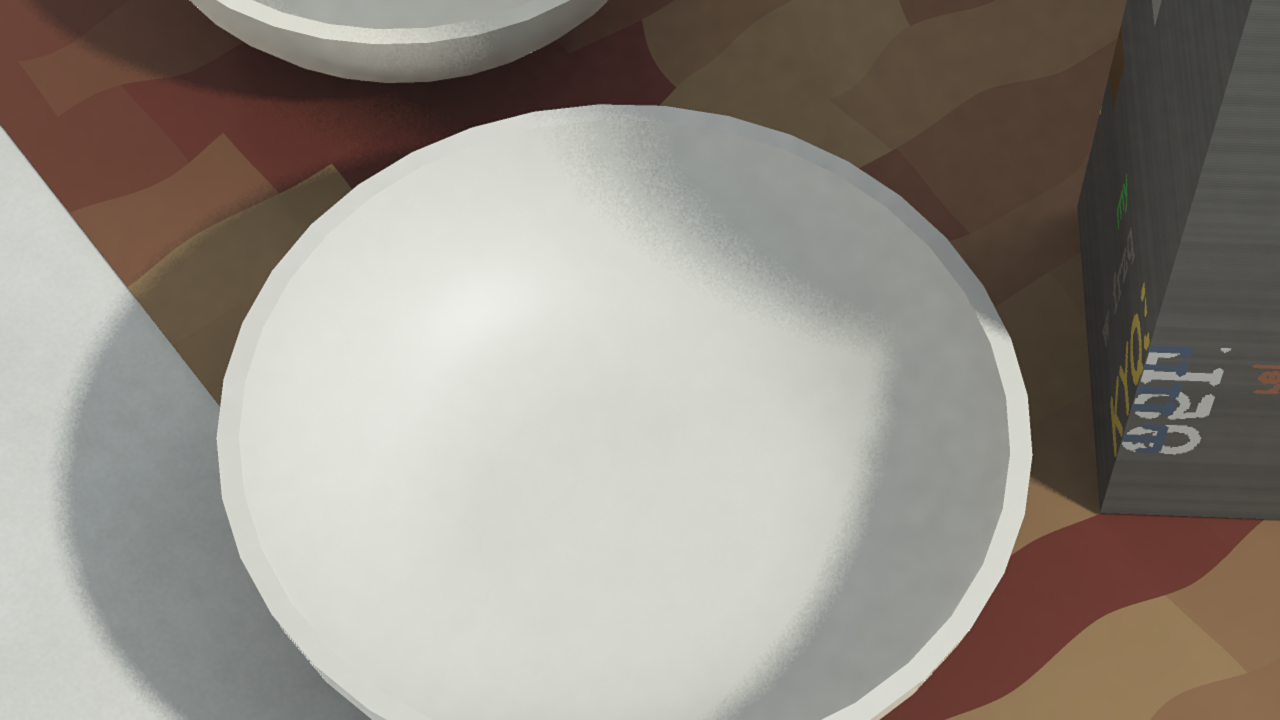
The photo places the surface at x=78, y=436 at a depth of 40.9 cm.
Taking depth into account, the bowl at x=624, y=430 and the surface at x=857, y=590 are 4.4 cm apart.
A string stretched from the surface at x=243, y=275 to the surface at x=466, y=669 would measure 8.1 cm.
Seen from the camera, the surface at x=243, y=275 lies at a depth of 42.6 cm.
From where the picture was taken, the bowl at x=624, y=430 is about 40.6 cm away.
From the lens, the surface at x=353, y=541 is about 38.9 cm away.
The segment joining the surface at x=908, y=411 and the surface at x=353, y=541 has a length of 8.2 cm.
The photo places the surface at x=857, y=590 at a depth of 38.8 cm.
